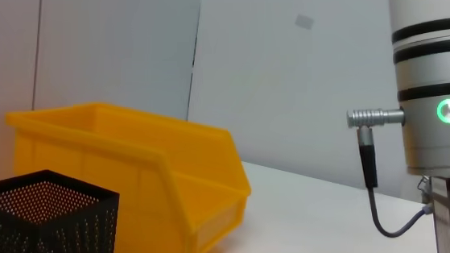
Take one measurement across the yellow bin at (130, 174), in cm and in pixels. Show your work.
Real size ≈ 24.1 cm
Edges: (14, 163), (243, 215)
Size in pixels = √((243 − 14)² + (215 − 163)²) = 235 px
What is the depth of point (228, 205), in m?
0.491
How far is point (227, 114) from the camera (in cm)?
92.8
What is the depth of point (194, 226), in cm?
42.3
